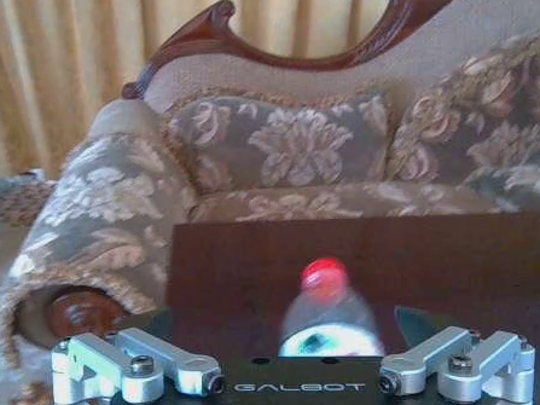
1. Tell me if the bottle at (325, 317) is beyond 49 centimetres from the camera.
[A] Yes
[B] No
B
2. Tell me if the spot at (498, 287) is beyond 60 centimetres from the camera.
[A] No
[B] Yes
A
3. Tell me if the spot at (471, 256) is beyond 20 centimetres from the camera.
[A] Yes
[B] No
A
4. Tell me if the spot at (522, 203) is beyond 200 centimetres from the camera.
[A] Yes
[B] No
B
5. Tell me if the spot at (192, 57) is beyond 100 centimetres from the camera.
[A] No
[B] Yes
B
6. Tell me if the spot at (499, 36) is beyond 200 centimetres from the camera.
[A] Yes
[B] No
B
